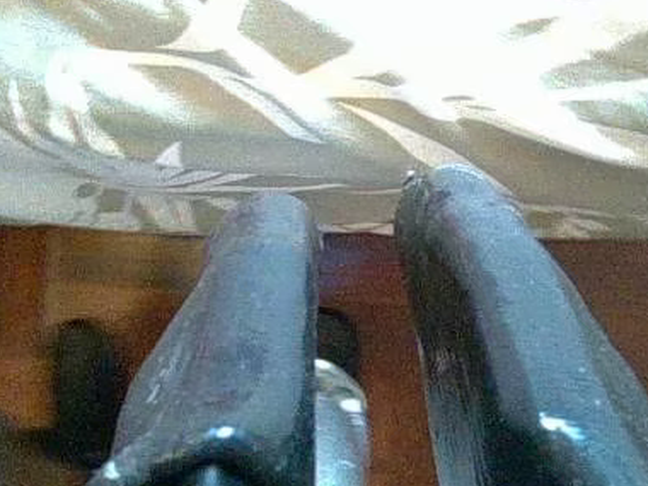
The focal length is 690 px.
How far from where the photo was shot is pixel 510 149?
11.39 inches

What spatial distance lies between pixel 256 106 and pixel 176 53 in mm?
37

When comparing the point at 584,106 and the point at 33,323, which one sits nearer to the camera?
the point at 584,106

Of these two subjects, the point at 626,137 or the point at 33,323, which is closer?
the point at 626,137

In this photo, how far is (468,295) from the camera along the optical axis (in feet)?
0.23

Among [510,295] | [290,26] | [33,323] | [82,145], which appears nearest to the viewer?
[510,295]

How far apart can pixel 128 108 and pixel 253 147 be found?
53mm

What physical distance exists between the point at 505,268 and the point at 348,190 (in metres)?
0.26

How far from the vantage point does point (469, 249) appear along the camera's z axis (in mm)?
73

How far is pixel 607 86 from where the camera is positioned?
260mm

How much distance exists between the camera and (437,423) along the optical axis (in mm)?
78

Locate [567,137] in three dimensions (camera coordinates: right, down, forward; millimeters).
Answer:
(100, -43, 280)

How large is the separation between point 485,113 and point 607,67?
4.8cm

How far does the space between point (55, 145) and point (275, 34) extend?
115 mm

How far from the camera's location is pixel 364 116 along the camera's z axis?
27.8 centimetres

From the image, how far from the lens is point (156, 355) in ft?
0.22

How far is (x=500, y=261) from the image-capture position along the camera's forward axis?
7.0 cm

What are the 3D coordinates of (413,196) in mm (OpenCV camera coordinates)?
(12, -6, 92)

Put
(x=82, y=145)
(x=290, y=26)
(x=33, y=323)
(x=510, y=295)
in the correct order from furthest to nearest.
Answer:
(x=33, y=323)
(x=82, y=145)
(x=290, y=26)
(x=510, y=295)

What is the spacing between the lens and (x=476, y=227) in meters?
0.08

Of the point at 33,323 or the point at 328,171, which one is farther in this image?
the point at 33,323

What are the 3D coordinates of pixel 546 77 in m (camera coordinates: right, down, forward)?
(0.084, -0.063, 0.259)

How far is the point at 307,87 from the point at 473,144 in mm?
74
